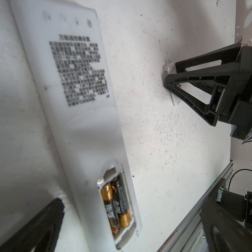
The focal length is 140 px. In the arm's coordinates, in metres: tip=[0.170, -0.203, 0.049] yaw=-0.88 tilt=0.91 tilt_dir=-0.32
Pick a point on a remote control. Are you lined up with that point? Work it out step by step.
Remote control: pixel (83, 109)
Where the gripper would land, going straight down: (109, 193)
Error right in the picture ≈ -0.021 m
Error up in the picture ≈ 0.060 m
Picture right, in the arm's axes = (cos(yaw), sin(yaw)) = (cos(-0.88), sin(-0.88)) = (0.637, -0.771)
Picture up, in the arm's axes = (-sin(yaw), cos(yaw)) = (0.771, 0.637)
Move = error right · picture right + error up · picture up = -0.021 · (0.637, -0.771) + 0.060 · (0.771, 0.637) = (0.033, 0.054) m
Goal = tip + move = (0.170, -0.203) + (0.033, 0.054) = (0.203, -0.149) m
Length of the move = √(0.033² + 0.054²) = 0.063 m
Lined up (within 0.02 m)? 0.063 ≥ 0.02, so no
